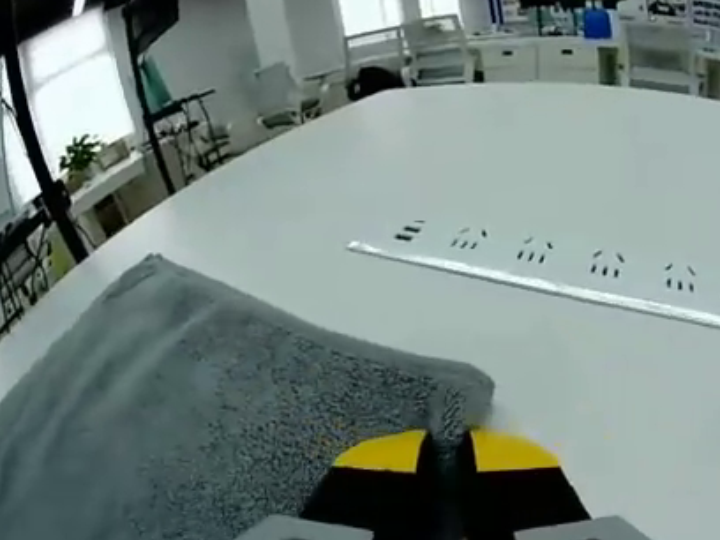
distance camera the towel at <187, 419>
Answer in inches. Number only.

6

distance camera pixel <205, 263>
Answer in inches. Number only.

12

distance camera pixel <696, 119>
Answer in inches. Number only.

12

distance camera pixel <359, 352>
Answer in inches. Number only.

6

